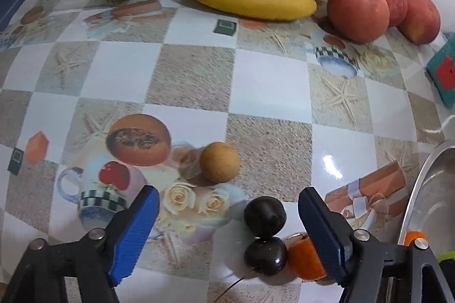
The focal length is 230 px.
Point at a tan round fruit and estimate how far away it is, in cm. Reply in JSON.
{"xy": [219, 158], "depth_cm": 13.7}
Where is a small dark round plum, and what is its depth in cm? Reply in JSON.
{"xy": [264, 214], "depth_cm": 12.7}
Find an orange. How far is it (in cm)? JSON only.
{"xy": [303, 261], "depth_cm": 11.0}
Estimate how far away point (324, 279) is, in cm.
12.9
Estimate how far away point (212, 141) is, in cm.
16.3
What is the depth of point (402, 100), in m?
0.19
